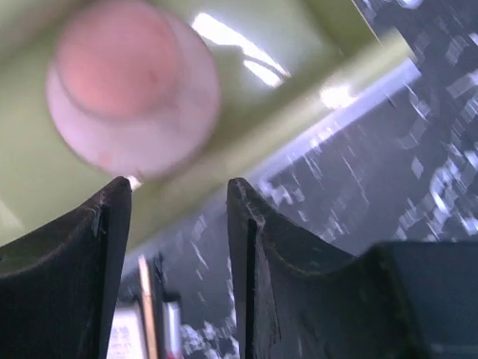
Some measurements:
> The smaller disc at column 112, row 66, left or right of the fingertips, and how much?
Left: 3.1 cm.
> What is the forward (approach-axis) distance from the jaw tips to the smaller disc at column 112, row 66?
Approx. 6.7 cm.
